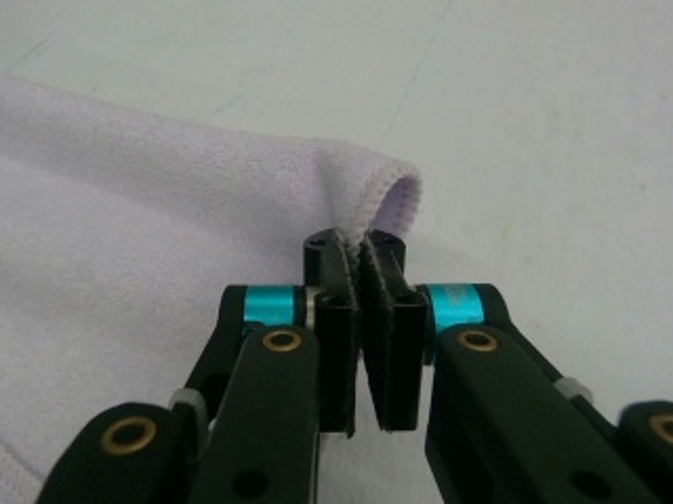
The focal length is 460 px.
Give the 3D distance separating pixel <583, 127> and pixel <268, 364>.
18.0 centimeters
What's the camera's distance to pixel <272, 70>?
21.9 centimeters
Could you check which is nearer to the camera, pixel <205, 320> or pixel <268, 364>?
pixel <268, 364>
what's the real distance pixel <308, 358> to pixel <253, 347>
0.8 centimeters
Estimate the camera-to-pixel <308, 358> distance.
6.6 centimeters
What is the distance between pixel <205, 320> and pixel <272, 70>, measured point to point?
13.3 centimeters
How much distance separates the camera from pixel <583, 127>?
19.1 centimeters
